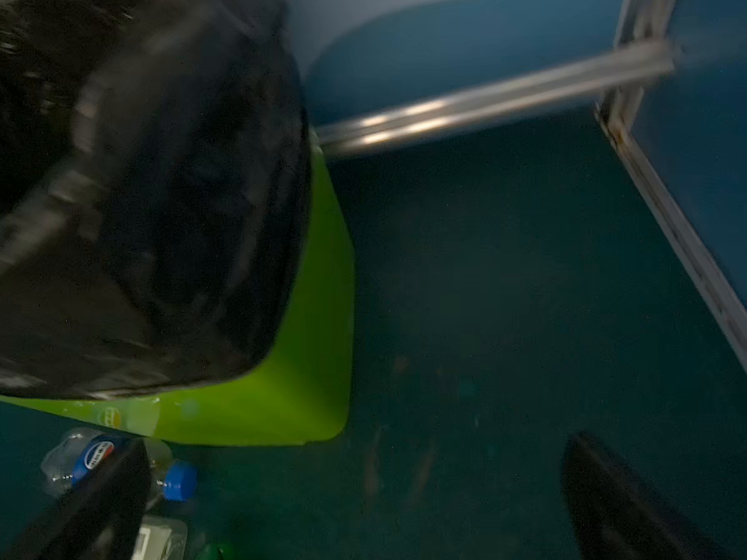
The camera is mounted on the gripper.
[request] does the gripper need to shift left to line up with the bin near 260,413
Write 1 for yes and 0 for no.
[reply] 1
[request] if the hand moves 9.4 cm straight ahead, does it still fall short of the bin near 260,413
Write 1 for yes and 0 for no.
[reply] 1
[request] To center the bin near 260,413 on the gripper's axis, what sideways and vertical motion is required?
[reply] 5.7 cm left, 17.7 cm down
